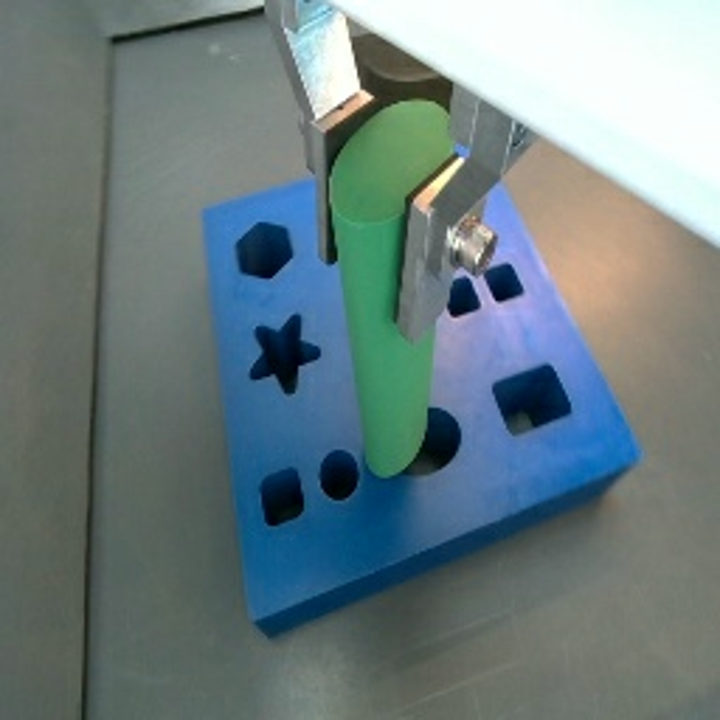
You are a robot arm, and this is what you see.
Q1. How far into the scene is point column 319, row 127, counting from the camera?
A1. Roughly 13.0 cm

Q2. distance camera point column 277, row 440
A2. Roughly 26.2 cm

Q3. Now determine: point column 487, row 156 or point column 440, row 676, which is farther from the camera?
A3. Point column 440, row 676

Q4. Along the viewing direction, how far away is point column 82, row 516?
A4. Roughly 28.7 cm

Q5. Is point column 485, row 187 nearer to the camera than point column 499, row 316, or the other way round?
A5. Point column 485, row 187

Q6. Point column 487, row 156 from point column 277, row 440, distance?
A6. Roughly 19.2 cm

